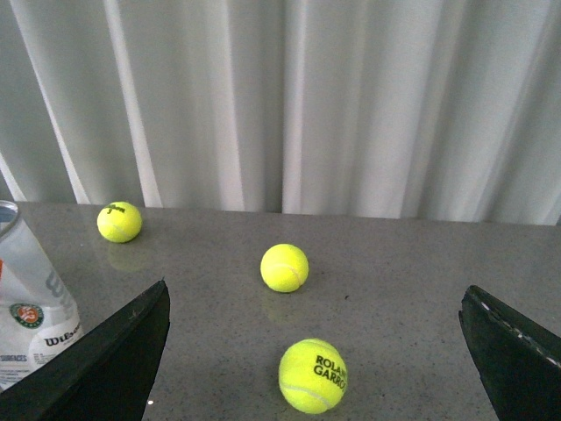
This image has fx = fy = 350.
Ranking the spot at (x=49, y=136) and the spot at (x=253, y=71) by depth, the farther comes out as the spot at (x=49, y=136).
Ranking the spot at (x=447, y=72) and the spot at (x=534, y=378) by depth, the farther comes out as the spot at (x=447, y=72).
The spot at (x=54, y=93) has a depth from the camera of fifty-eight centimetres.
The direct distance between the spot at (x=336, y=32) and the spot at (x=285, y=89) works out to twelve centimetres.
Looking through the camera, the spot at (x=285, y=89) is about fifty-nine centimetres away.
